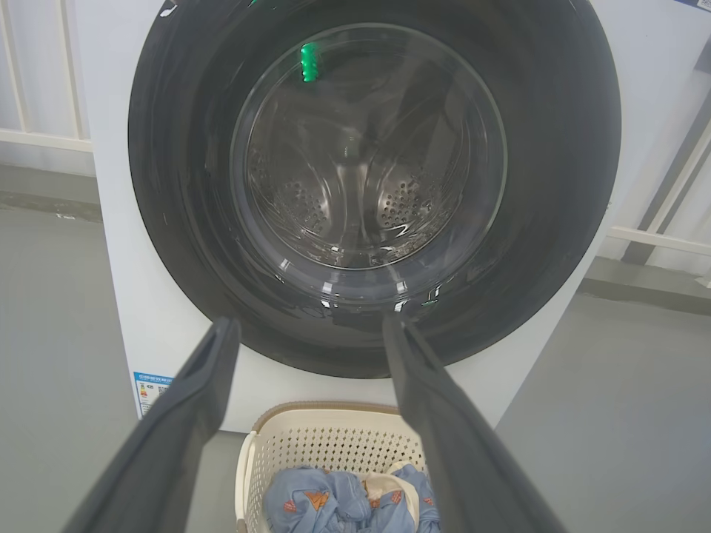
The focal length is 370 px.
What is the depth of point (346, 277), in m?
0.478
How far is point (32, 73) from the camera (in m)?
1.024
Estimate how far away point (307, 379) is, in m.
0.525
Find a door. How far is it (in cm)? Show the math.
Position in the image: (560, 149)
Edges: (135, 189), (611, 189)
Apparent span = 611 - 135 = 476 px
Real span ≈ 45.8 cm
Depth = focal length · real span / apparent span = 370 · 45.8 / 476 = 35.6 cm
